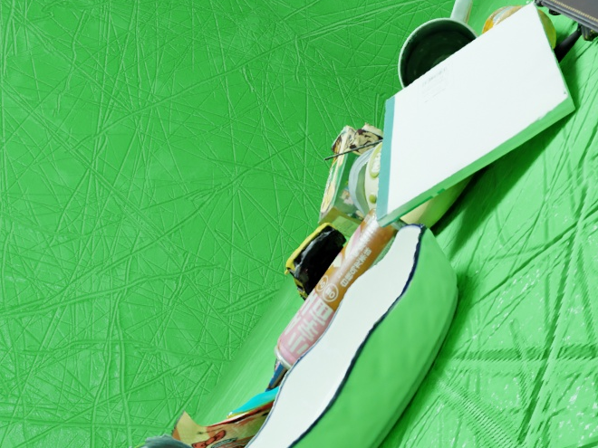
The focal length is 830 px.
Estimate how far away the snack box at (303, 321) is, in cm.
85.8
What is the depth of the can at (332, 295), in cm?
67.3
